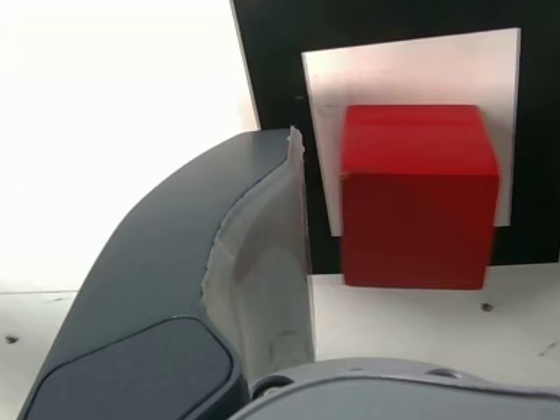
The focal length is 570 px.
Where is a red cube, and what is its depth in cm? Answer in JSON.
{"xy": [420, 175], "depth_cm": 14.0}
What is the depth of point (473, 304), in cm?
21.7
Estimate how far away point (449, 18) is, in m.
0.158
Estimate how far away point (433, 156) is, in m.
0.146
